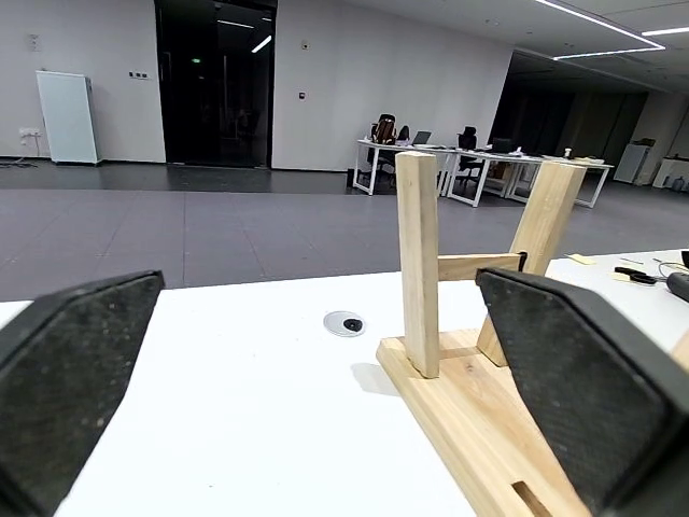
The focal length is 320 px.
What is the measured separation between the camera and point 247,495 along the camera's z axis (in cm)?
23.3

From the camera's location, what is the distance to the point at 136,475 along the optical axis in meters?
0.24

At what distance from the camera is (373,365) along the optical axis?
0.38 m

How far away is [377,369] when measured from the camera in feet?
1.23

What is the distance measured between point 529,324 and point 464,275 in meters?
0.25

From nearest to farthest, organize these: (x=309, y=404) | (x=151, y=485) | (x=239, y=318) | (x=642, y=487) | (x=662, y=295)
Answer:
(x=642, y=487) → (x=151, y=485) → (x=309, y=404) → (x=239, y=318) → (x=662, y=295)

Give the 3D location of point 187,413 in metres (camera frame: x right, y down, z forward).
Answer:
(-0.137, 0.129, 0.294)

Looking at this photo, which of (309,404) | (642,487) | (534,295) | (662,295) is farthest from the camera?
(662,295)

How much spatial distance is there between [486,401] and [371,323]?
0.18m

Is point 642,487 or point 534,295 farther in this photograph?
point 534,295

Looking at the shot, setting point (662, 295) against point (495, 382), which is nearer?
point (495, 382)

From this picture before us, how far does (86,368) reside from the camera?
0.209 feet

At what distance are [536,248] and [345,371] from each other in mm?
240

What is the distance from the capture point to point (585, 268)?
2.483ft

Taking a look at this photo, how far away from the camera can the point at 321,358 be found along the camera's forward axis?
1.263 feet

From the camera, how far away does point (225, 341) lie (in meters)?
0.39

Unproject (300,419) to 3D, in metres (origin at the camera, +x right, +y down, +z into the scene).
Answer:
(-0.036, 0.137, 0.300)

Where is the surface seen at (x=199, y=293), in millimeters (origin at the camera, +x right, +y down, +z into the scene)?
(-210, 35, 488)

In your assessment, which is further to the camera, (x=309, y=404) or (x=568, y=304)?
(x=309, y=404)

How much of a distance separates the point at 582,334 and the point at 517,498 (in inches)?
9.60

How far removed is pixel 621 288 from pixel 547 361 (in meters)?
0.80

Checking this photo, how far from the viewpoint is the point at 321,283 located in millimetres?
561

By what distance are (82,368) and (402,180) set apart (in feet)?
0.89
